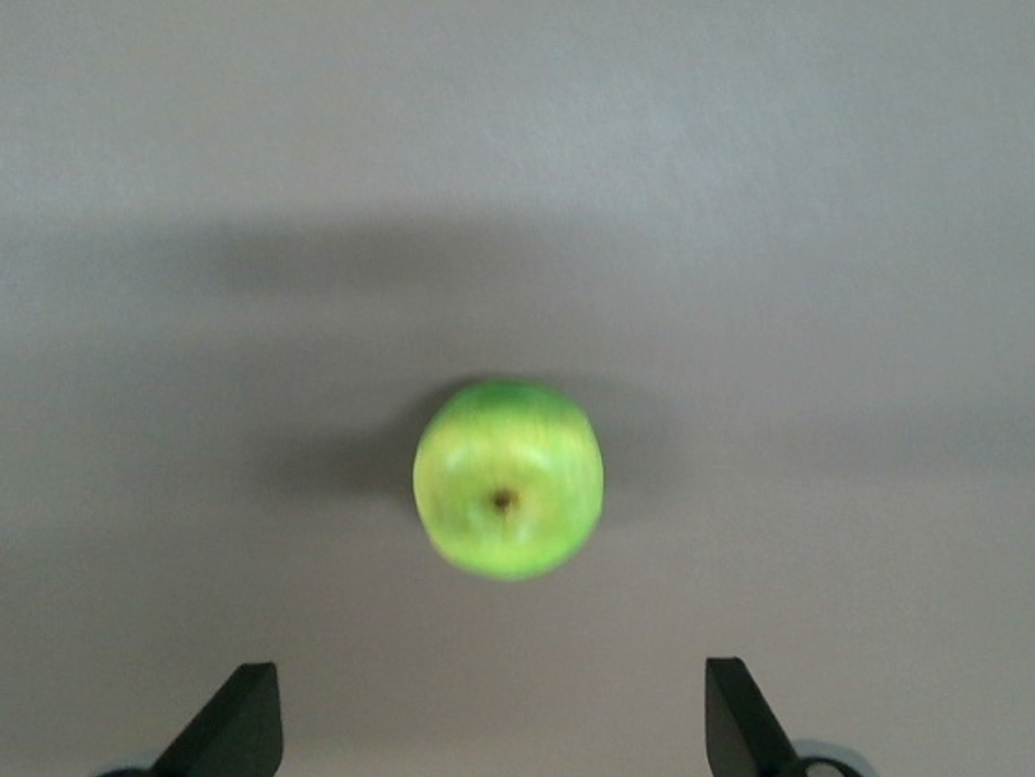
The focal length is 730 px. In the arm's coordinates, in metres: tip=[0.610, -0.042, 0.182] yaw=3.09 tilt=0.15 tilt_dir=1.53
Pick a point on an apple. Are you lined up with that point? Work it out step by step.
Apple: pixel (509, 458)
Going straight down, the gripper lands at: (508, 482)
Offset right in the image: about 0.000 m
Offset up in the image: about 0.010 m
Image right, in the arm's axes = (cos(yaw), sin(yaw)) = (cos(3.09), sin(3.09)) = (-0.999, 0.052)
Image up, in the arm's axes = (-sin(yaw), cos(yaw)) = (-0.052, -0.999)
Move = offset right * image right + offset up * image up = 0.000 * (-0.999, 0.052) + 0.010 * (-0.052, -0.999) = (-0.001, -0.010) m
Target = tip + move = (0.610, -0.042) + (-0.001, -0.010) = (0.609, -0.052) m
Distance to move = sqrt((-0.001)^2 + (-0.010)^2) = 0.010 m
Lined up (within 0.02 m)? 0.010 < 0.02, so yes
